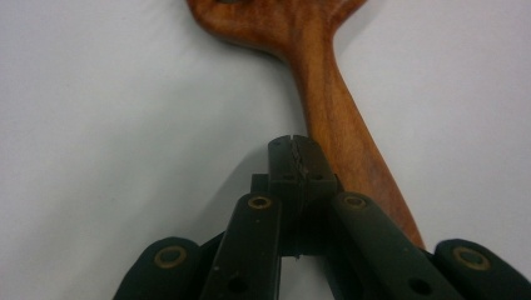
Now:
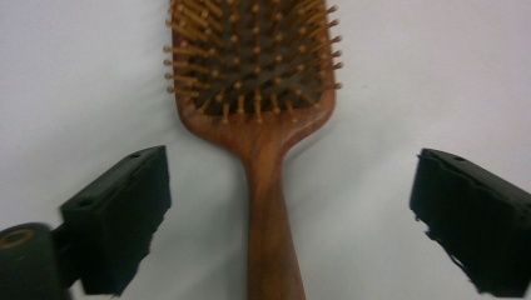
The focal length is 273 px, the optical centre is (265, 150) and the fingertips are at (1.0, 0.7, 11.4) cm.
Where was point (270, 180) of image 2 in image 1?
[323, 63]
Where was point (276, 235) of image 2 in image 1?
[348, 127]
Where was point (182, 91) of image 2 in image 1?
out of view
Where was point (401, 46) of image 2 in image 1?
out of view
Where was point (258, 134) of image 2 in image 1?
[295, 11]
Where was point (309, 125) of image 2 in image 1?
out of view
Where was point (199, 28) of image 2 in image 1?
out of view
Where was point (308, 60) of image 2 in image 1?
out of view
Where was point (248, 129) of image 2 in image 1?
[281, 9]
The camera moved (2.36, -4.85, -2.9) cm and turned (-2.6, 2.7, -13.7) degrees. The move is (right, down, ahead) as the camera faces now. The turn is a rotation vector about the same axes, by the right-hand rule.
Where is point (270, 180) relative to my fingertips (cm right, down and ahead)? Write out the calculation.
Match in image 1: (323, 63)
Lens distortion: small
Corrected for the turn = (323, 63) rotated by (2.6, -2.7, 13.7) degrees = (331, 65)
Disparity in y = 65 - 180 = -115 px
Pixels from centre = 65 - 150 = -85 px
Depth = (focal length * move down - pixels from centre * move ahead) / disparity = (273 * (-4.85) - (-85) * (-2.9)) / (-115) = (-1324.05 - 246.5) / (-115) = -1570.55 / (-115) = 13.7 cm
Right of the camera = (x - centre x) * depth / focal length = (270 - 265) * 13.7 / 273 = 0.3 cm
Down from the camera = (y - centre y) * depth / focal length = (180 - 150) * 13.7 / 273 = 1.5 cm
From the fingertips = (right, down, depth) - fingertips = (0.3, 1.5, 13.7) - (1.0, 0.7, 11.4) = (-0.7, 0.8, 2.3) cm
Between the fingers? no
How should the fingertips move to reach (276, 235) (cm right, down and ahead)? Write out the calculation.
Match in image 1: (348, 127)
Lens distortion: small
Corrected for the turn = (348, 127) rotated by (2.6, -2.7, 13.7) degrees = (339, 134)
Disparity in y = 134 - 235 = -101 px
Pixels from centre = 134 - 150 = -16 px
Depth = (focal length * move down - pixels from centre * move ahead) / disparity = (273 * (-4.85) - (-16) * (-2.9)) / (-101) = (-1324.05 - 46.4) / (-101) = -1370.45 / (-101) = 13.6 cm
Right of the camera = (x - centre x) * depth / focal length = (276 - 265) * 13.6 / 273 = 0.5 cm
Down from the camera = (y - centre y) * depth / focal length = (235 - 150) * 13.6 / 273 = 4.2 cm
From the fingertips = (right, down, depth) - fingertips = (0.5, 4.2, 13.6) - (1.0, 0.7, 11.4) = (-0.5, 3.5, 2.2) cm
Between the fingers? no
